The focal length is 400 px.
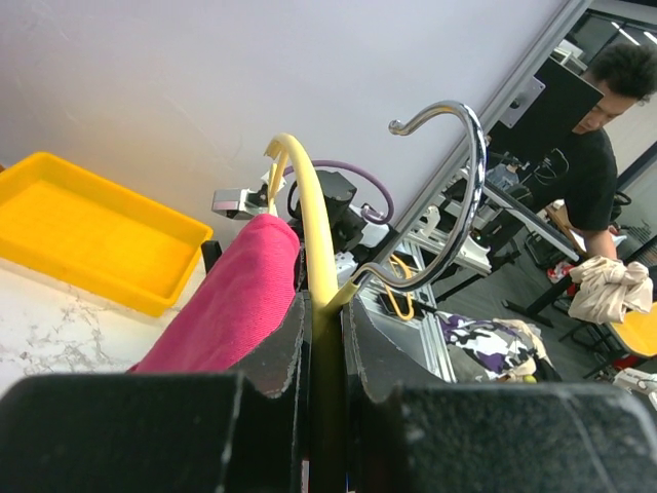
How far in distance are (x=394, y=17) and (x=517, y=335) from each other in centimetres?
98.6

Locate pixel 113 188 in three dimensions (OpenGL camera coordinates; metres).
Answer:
(-0.460, 0.123, -0.830)

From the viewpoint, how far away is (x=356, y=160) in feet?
2.818

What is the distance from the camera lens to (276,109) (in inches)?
31.22

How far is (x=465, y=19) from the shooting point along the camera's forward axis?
705mm

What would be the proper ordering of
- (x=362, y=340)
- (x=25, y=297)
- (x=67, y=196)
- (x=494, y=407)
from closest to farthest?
(x=494, y=407) < (x=362, y=340) < (x=25, y=297) < (x=67, y=196)

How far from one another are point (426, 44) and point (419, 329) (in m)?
0.704

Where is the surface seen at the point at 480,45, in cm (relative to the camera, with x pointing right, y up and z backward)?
(26.8, 37.0, -72.9)

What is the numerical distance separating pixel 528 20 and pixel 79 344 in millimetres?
933

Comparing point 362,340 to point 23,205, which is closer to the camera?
point 362,340

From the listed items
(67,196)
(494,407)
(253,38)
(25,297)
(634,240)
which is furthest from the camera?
(634,240)

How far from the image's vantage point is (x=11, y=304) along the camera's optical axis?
2.030ft

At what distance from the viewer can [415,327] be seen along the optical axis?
109.9 centimetres

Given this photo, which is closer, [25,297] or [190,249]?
[25,297]

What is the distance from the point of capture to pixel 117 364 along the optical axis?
0.634m

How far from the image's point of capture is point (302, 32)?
0.715m

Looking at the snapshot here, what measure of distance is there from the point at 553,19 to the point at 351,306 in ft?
2.670

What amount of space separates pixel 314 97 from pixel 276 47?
0.111m

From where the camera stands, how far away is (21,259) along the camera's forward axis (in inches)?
26.08

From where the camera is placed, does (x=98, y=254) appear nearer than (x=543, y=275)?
Yes

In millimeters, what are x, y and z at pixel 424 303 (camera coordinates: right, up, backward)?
(266, -165, -1192)

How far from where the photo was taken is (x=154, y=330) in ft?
2.329

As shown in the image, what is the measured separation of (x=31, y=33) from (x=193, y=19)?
0.295 m
